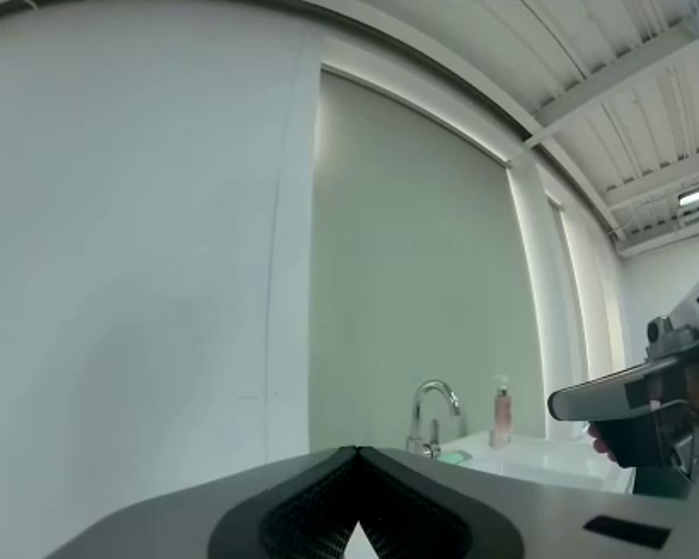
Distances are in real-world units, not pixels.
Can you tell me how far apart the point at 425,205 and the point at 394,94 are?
73.7cm

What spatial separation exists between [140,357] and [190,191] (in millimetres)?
392

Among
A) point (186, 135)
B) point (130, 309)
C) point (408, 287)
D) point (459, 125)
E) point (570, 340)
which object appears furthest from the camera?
point (459, 125)

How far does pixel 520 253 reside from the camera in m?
1.48

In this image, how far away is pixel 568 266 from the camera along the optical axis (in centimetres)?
189.7

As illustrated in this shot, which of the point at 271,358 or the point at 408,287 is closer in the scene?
the point at 271,358

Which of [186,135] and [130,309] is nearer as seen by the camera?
[130,309]

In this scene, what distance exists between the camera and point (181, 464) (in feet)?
1.23

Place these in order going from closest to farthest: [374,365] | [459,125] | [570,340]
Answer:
[374,365], [570,340], [459,125]

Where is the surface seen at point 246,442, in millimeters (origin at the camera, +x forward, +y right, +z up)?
(444, -217, -329)

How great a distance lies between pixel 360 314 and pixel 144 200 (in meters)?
0.68

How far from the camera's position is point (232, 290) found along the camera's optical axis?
0.54 metres

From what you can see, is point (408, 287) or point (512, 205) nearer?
point (408, 287)

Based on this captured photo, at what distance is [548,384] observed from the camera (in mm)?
1241

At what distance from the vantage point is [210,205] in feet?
1.89

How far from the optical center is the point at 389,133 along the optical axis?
3.943 ft

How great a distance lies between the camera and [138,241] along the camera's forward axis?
48.0 centimetres

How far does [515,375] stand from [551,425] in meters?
0.53

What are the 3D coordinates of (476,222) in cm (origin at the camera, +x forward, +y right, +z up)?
(131.6, 68.4, 32.5)

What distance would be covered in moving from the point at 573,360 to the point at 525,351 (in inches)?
14.27

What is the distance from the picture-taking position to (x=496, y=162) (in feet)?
5.65

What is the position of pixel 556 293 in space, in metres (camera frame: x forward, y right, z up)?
(1.338, 1.284, -0.052)

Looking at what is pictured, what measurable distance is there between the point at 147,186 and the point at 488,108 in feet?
6.70
